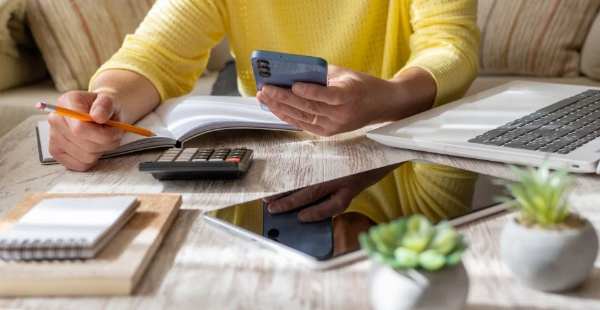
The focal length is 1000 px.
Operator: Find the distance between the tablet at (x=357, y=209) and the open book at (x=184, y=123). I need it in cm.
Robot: 31.7 centimeters.
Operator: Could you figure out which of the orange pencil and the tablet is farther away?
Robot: The orange pencil.
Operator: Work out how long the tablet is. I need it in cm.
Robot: 24.2 centimeters.
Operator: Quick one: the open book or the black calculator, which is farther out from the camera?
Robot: The open book.
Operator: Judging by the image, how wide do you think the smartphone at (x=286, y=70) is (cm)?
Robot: 7.1 centimeters.
